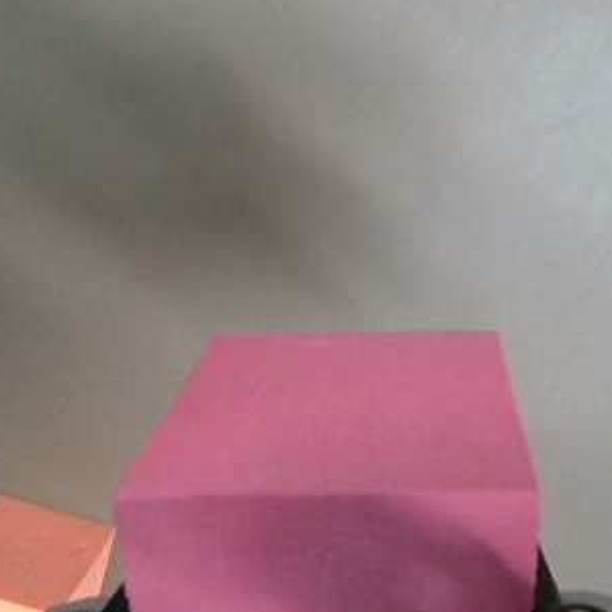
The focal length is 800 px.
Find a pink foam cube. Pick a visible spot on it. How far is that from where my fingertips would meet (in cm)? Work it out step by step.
Where the fingertips would meet: pixel (349, 541), depth ≈ 16.4 cm
Pink foam cube: pixel (326, 506), depth ≈ 10.6 cm
Forward = object depth - fingertip depth = 10.6 - 16.4 = -5.8 cm
Right of the fingertips ≈ 0.1 cm
Down from the fingertips ≈ -2.6 cm
Distance = sqrt(forward^2 + right^2 + down^2) = sqrt((-5.8)^2 + 0.1^2 + (-2.6)^2) = 6.4 cm
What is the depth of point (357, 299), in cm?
33.9
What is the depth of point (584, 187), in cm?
32.5
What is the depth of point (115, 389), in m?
0.352
